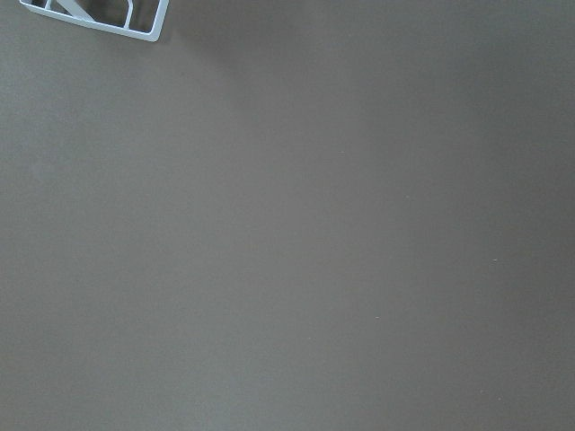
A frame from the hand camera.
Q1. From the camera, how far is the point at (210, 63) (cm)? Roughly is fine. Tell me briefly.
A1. From the viewpoint of this photo, the point at (210, 63) is 38 centimetres away.

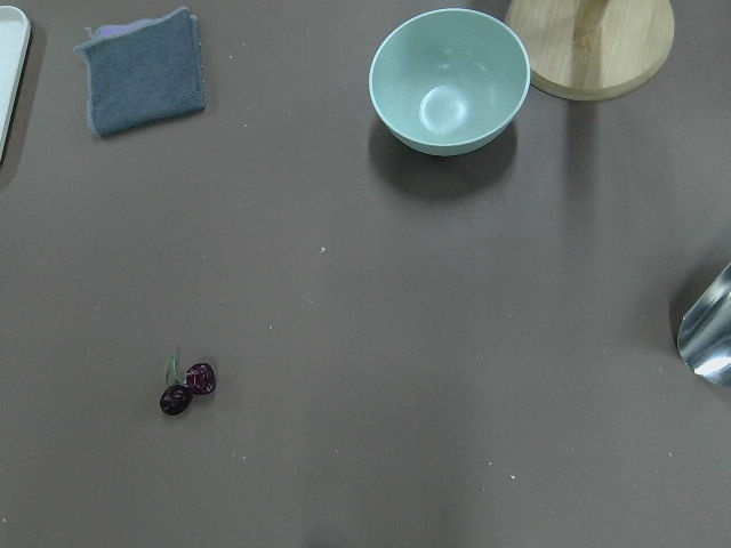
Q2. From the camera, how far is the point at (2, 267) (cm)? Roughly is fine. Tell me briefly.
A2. From the viewpoint of this photo, the point at (2, 267) is 53 centimetres away.

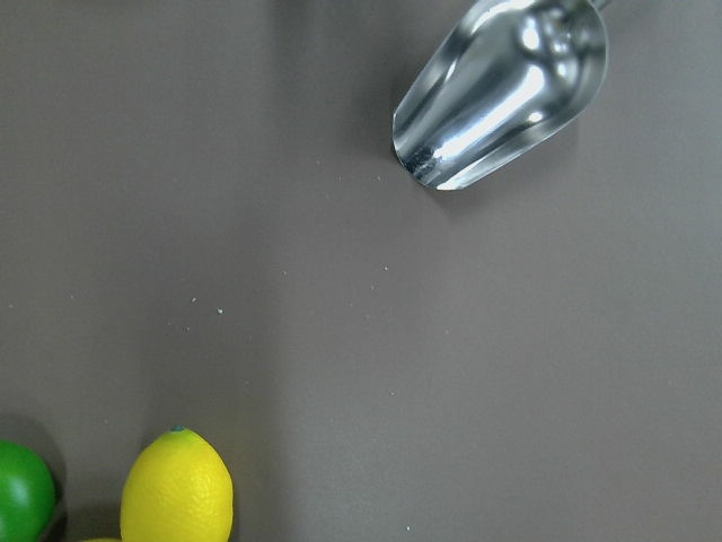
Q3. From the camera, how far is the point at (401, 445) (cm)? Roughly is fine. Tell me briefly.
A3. From the viewpoint of this photo, the point at (401, 445) is 37 centimetres away.

